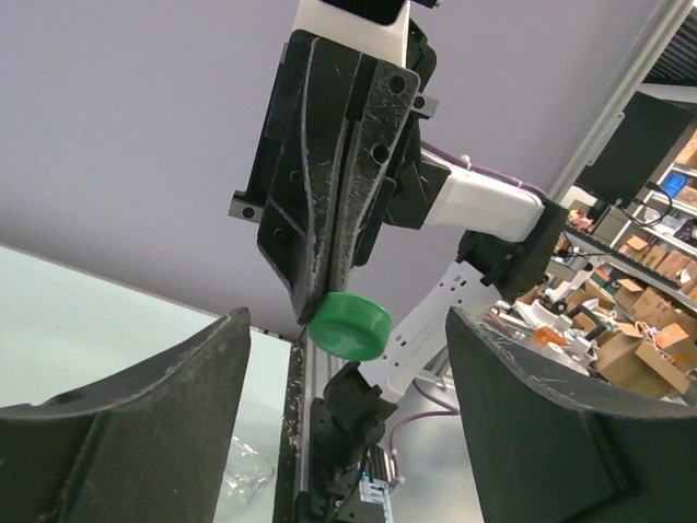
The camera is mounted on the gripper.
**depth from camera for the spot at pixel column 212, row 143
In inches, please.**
~27.8 inches.

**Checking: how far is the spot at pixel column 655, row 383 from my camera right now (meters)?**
~2.890 meters.

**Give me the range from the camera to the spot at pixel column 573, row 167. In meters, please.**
~0.737 meters.

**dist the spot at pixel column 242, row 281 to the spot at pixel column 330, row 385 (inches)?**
~13.2 inches.

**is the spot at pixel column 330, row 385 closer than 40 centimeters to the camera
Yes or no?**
No.

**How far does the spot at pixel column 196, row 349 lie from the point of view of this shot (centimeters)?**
~10.5 centimeters.

